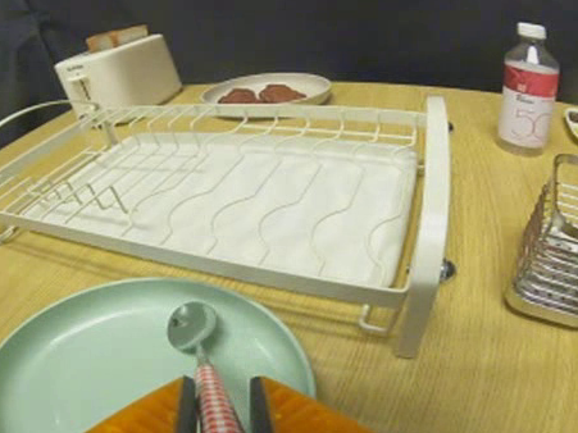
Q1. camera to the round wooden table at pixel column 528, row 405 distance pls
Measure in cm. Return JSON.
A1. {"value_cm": 21.1}

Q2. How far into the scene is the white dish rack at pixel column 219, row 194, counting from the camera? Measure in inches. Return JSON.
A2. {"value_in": 16.6}

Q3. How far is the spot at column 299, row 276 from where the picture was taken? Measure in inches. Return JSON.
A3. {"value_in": 8.9}

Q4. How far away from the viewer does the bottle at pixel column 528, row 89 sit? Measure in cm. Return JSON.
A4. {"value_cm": 38.0}

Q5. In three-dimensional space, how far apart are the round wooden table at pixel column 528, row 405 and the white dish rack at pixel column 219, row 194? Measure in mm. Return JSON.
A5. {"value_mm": 350}

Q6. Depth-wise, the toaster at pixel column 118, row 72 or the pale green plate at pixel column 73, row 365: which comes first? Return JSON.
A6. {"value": "pale green plate"}

